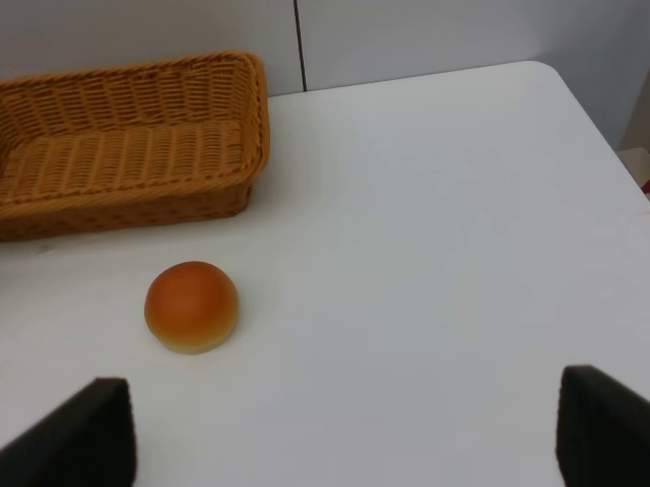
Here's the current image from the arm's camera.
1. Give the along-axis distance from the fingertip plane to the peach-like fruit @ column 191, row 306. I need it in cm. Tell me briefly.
The peach-like fruit @ column 191, row 306: 27.6 cm.
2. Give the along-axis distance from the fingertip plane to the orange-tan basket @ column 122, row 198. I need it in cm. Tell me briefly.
The orange-tan basket @ column 122, row 198: 35.7 cm.
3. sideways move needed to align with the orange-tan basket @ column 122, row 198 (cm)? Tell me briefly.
Just about 15.9 cm left.
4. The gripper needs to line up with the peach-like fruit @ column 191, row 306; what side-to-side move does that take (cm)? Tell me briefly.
Something like 9.5 cm left.
